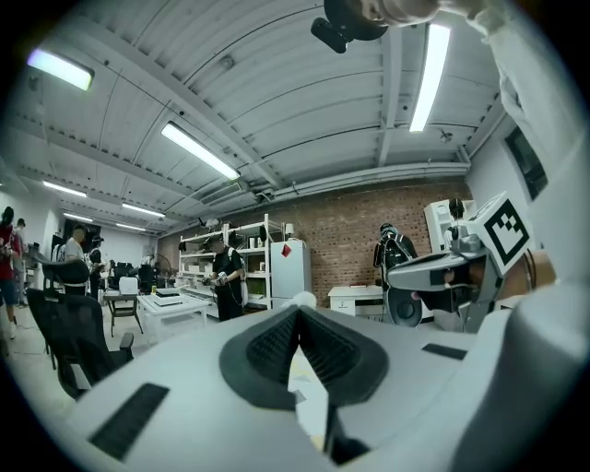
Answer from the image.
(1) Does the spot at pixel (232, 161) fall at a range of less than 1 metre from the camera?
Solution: nope
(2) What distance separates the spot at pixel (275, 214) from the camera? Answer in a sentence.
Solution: The depth is 2.94 metres.
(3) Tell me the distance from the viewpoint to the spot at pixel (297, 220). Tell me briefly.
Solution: Somewhere near 2.72 metres.
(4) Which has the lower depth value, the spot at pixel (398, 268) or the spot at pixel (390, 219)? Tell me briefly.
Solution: The spot at pixel (398, 268), I think.
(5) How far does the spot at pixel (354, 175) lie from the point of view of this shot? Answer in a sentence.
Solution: The spot at pixel (354, 175) sits about 2.03 metres away.
